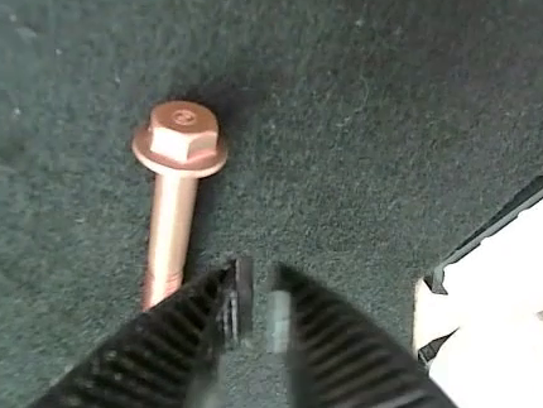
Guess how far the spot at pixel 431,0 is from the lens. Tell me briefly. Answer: 5 inches from the camera.
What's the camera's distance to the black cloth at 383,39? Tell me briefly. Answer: Depth: 5 inches.
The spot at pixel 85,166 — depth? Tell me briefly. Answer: Around 5 inches.
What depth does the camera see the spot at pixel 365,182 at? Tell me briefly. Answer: Around 6 inches.
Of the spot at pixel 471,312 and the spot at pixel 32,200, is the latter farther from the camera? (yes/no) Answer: No.
